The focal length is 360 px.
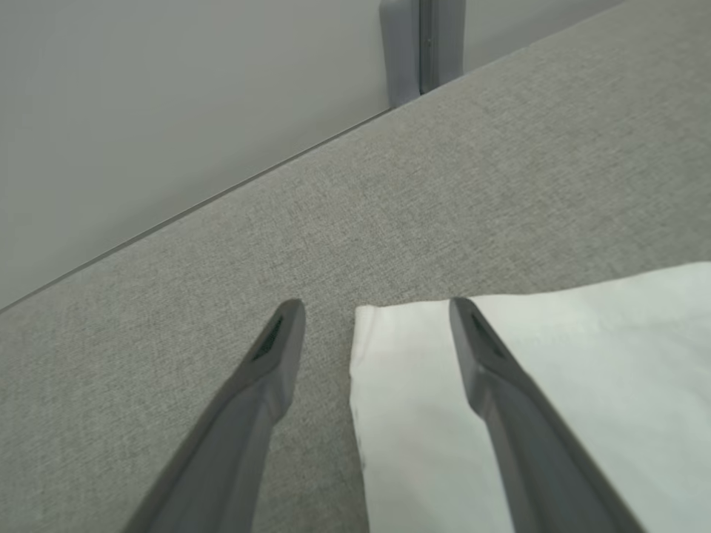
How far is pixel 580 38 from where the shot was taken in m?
0.189

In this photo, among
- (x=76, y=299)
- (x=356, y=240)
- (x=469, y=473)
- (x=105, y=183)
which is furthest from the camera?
(x=105, y=183)

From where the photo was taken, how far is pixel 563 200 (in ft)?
0.462

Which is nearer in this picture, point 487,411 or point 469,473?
point 487,411

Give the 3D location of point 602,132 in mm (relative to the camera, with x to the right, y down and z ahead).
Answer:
(110, -60, 153)

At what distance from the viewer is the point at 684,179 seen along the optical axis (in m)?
0.134

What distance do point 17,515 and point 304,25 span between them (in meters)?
0.449

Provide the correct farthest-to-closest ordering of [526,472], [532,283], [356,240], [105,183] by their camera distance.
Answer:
[105,183]
[356,240]
[532,283]
[526,472]

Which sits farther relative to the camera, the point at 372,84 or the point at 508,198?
the point at 372,84

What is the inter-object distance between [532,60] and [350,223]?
0.136 m

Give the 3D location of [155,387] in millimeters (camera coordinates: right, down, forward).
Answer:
(-76, 47, 142)

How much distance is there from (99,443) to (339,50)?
0.453m

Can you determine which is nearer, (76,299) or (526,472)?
(526,472)

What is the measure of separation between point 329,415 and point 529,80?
0.606ft

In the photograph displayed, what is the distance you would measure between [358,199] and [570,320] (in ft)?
0.323

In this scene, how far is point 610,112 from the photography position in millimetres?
158

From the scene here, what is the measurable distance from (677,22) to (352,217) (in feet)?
0.695

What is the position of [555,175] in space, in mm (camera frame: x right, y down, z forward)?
(84, -38, 147)

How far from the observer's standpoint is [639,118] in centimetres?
15.3

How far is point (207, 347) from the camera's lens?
0.475 ft

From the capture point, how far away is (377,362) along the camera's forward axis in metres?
0.126

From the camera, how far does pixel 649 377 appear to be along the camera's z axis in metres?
0.105

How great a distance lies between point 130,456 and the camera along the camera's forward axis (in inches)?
5.16
